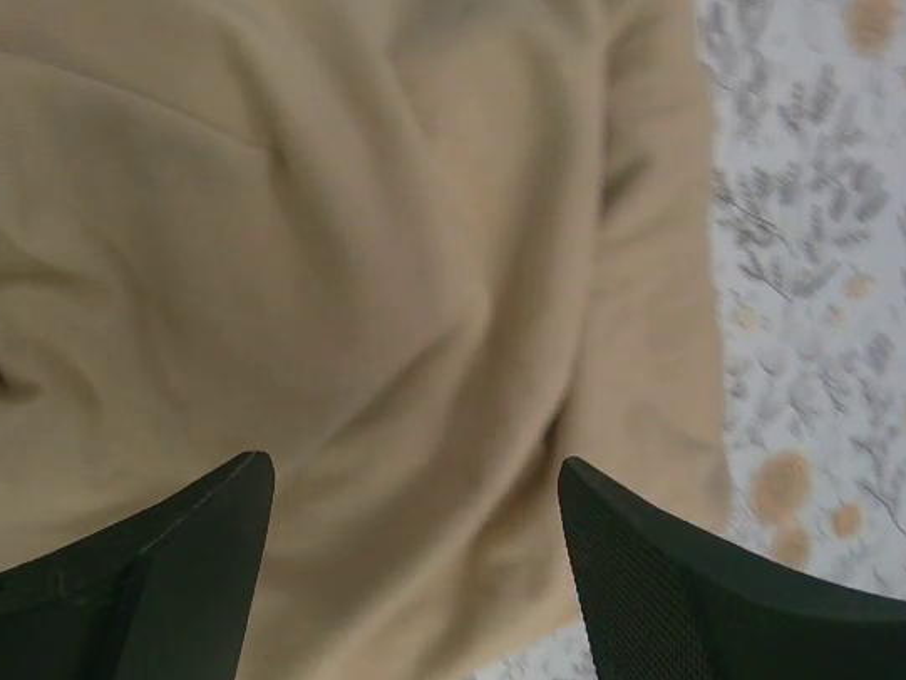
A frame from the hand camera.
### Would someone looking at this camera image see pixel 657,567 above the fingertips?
No.

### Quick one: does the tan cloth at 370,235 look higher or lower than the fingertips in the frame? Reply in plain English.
The tan cloth at 370,235 is higher in the frame.

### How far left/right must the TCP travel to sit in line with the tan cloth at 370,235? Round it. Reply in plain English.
To be in line with the tan cloth at 370,235, the fingertips should slide 0.01 meters left.

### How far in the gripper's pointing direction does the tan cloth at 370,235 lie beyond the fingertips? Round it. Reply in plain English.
The approach-axis offset between the TCP and the tan cloth at 370,235 is 0.06 meters.

